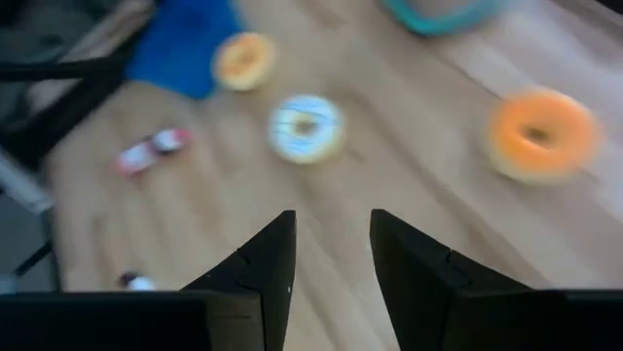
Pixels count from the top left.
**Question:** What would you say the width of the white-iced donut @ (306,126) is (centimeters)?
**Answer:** It's about 8.5 cm across.

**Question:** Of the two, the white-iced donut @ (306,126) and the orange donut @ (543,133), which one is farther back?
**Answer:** My answer is the white-iced donut.

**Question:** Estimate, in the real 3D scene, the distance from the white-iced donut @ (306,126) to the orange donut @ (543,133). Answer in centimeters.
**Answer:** It comes to 22.3 cm.

